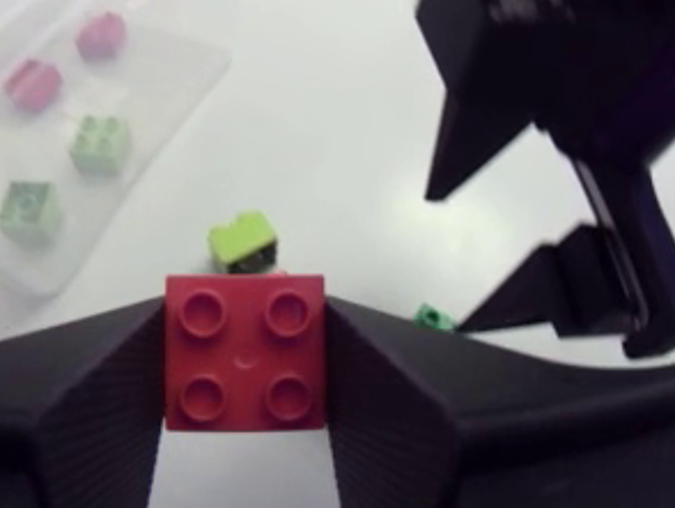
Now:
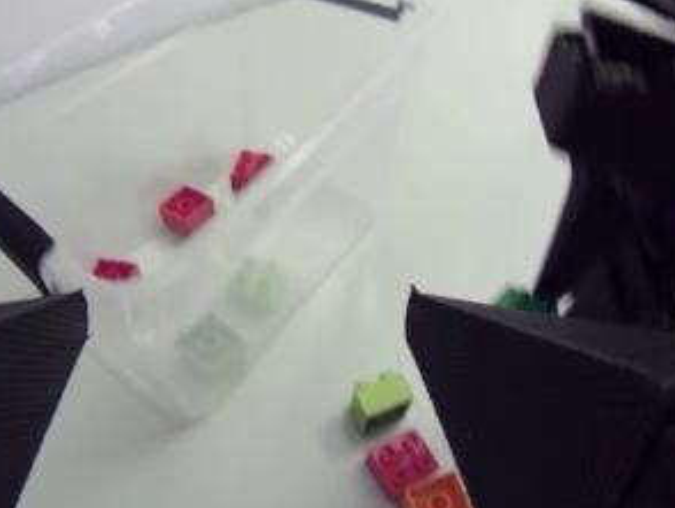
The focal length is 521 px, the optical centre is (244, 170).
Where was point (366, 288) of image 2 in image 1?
[223, 132]
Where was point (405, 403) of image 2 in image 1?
[269, 245]
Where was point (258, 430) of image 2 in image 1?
[117, 297]
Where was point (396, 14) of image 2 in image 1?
out of view
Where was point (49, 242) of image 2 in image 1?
out of view
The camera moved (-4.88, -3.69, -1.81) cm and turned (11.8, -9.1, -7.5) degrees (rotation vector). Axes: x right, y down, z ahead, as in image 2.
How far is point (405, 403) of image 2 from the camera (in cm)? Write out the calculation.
Same point in image 1: (269, 245)
Lens distortion: too large to triangulate
Estimated depth: about 27.0 cm
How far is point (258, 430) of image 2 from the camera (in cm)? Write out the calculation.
Same point in image 1: (117, 297)
Lens distortion: too large to triangulate
Estimated depth: about 29.0 cm
